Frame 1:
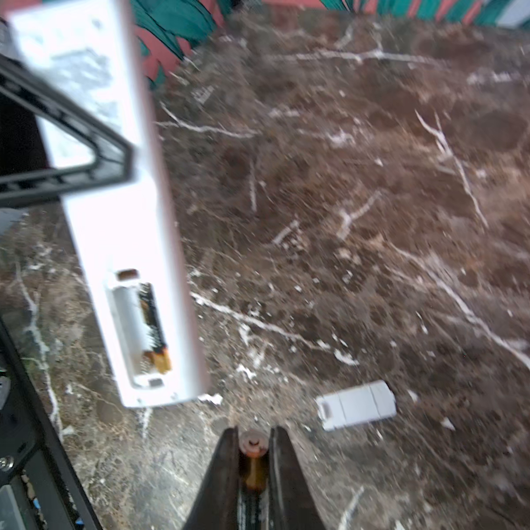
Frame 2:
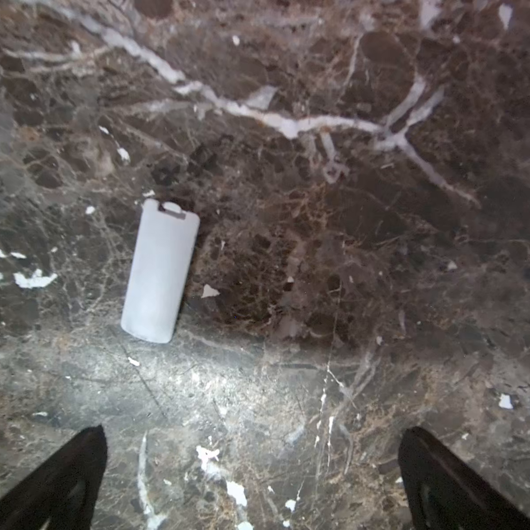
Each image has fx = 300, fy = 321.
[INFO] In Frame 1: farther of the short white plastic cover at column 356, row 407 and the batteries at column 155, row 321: The short white plastic cover
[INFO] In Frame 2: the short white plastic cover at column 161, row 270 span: 6.2 centimetres
